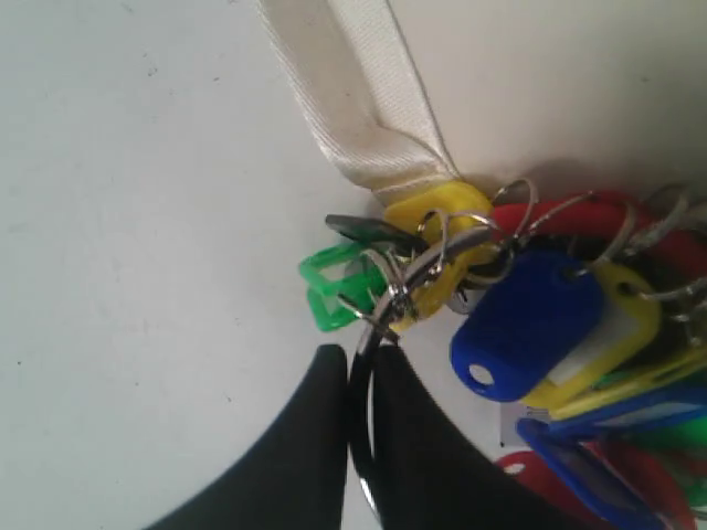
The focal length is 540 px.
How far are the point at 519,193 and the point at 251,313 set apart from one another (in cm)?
9.3

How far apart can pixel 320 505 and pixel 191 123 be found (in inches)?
5.59

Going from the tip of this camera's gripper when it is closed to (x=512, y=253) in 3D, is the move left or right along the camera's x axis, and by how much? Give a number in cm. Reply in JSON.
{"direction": "right", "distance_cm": 4.1}

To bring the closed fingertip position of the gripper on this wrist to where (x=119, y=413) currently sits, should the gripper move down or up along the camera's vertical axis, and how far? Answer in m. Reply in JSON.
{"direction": "down", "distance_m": 0.026}

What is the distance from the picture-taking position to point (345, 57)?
0.484 feet

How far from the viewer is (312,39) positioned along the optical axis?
145 millimetres

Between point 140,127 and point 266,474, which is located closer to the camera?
point 266,474

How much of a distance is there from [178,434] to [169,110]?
107 mm

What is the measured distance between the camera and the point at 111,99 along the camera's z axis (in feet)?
0.583

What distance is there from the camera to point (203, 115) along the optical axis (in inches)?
7.00

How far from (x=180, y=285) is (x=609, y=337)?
5.07 inches

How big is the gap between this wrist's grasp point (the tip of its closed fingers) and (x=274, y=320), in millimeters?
67

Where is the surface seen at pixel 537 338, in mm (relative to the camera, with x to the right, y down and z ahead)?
(45, 24, 133)

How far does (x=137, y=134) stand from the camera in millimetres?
178

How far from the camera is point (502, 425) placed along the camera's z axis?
177mm

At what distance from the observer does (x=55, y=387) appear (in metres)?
0.183

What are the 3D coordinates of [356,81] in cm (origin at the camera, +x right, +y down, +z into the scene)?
(0.1, -4.4, 14.9)

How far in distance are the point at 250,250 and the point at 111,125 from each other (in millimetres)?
60

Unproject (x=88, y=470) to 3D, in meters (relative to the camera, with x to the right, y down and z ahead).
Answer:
(-0.088, 0.078, 0.185)

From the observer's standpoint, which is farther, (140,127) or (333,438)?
(140,127)

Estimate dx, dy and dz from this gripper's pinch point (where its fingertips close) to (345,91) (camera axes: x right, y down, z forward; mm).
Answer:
(-3, -73, 29)

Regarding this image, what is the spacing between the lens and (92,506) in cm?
18.5

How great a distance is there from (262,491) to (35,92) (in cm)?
16.3

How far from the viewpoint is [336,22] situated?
145 mm
